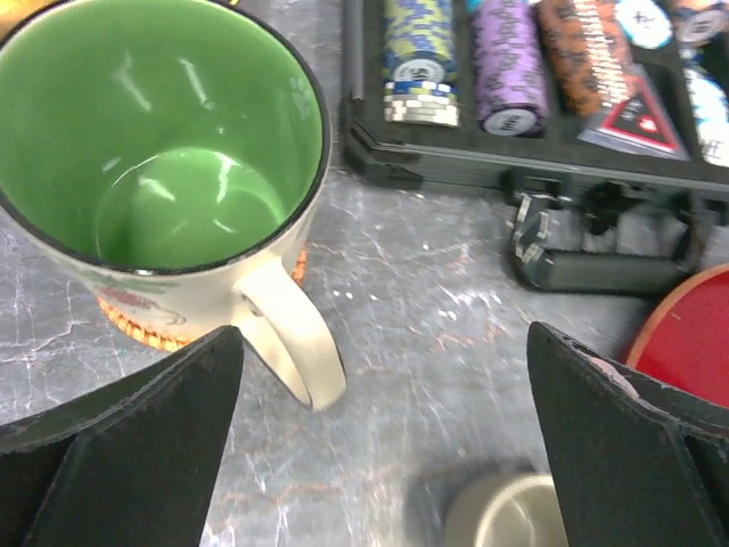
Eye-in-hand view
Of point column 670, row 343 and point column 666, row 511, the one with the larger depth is point column 670, row 343.
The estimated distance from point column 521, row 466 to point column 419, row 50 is 22.8 cm.
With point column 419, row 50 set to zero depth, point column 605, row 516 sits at -15.5 cm.
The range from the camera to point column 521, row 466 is 26.6 cm.
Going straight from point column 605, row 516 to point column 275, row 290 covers 10.9 cm.
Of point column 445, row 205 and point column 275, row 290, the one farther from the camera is point column 445, row 205.
